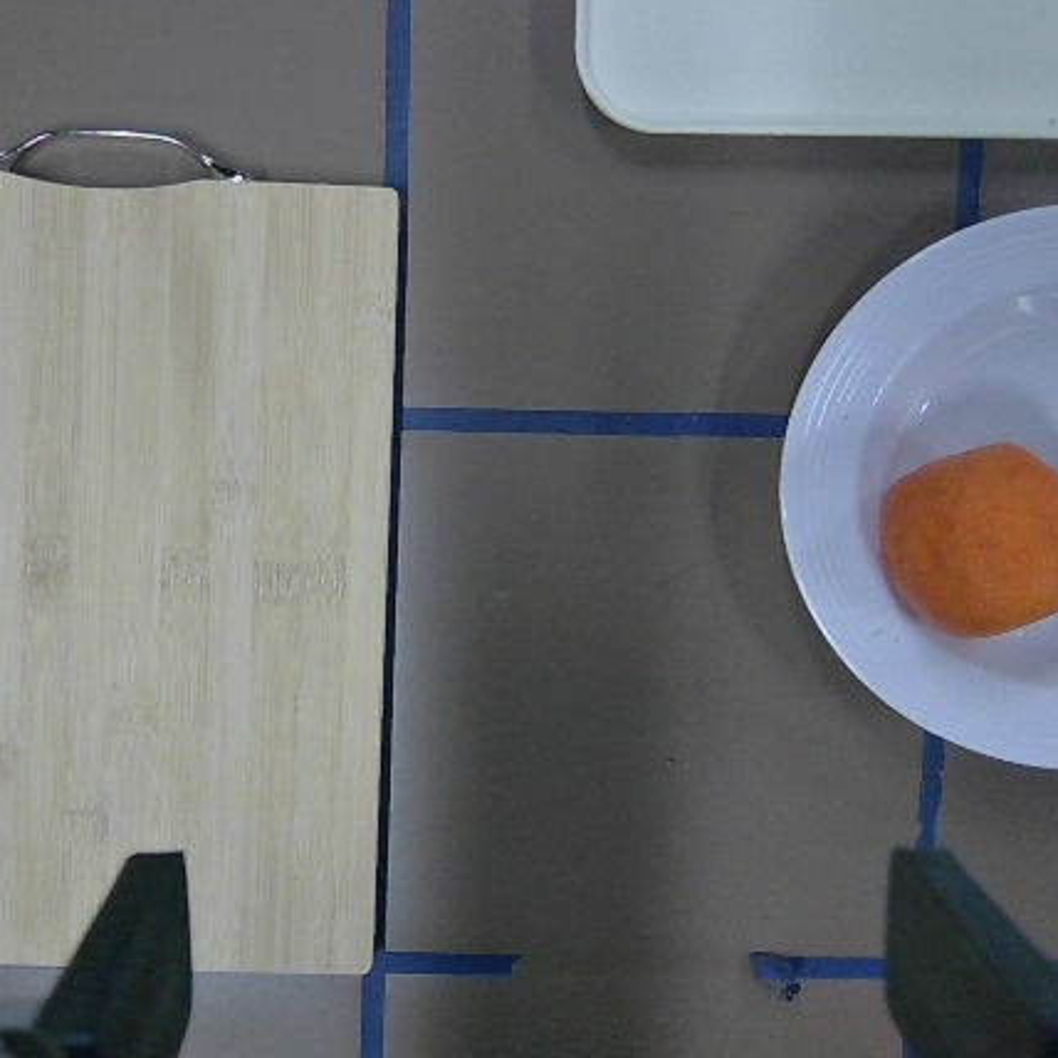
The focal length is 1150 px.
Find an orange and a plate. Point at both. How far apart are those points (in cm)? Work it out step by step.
Orange: pixel (985, 540), depth ≈ 45.1 cm
Plate: pixel (1056, 330), depth ≈ 46.7 cm
Difference in the image plane ≈ 9.2 cm
Depth difference = 46.7 − 45.1 = 1.6 cm
Total distance = √(difference in the image plane² + depth difference²) = √(9.2² + 1.6²) = 9.3 cm
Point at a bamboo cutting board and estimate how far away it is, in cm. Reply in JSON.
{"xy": [100, 409], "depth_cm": 46.6}
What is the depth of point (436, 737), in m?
0.494
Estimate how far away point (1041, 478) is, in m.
0.462
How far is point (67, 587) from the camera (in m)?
0.471
